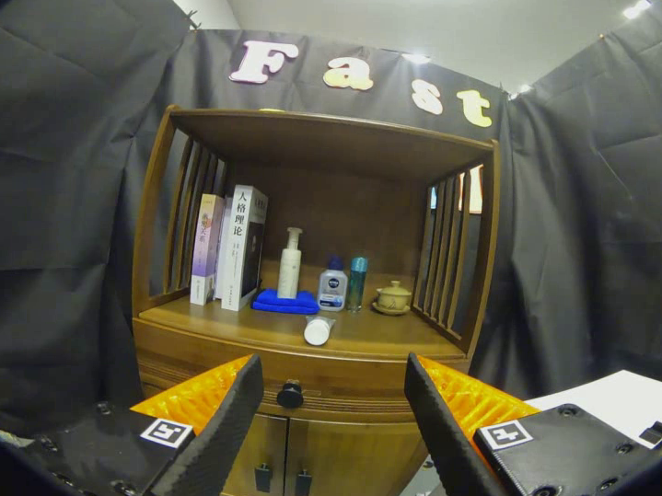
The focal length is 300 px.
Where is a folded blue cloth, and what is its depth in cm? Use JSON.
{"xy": [285, 302], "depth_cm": 59.1}
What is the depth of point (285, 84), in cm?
118.2
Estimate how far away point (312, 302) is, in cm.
60.5
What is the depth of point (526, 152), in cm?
127.7
